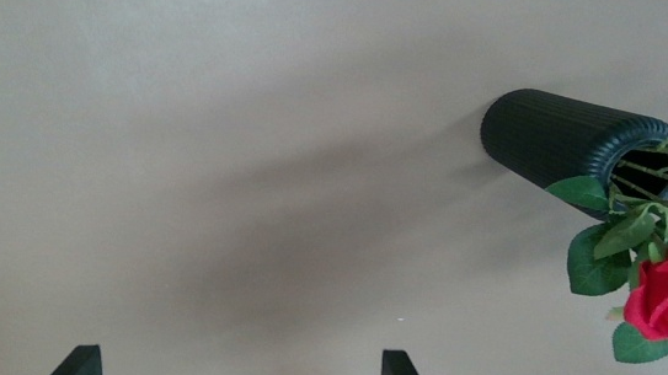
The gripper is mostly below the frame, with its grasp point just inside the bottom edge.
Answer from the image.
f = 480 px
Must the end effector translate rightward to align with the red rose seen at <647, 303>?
Yes

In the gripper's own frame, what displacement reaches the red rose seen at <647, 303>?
Right by 25.5cm, down by 3.5cm, forward by 14.1cm

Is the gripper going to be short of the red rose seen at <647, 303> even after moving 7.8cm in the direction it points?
Yes

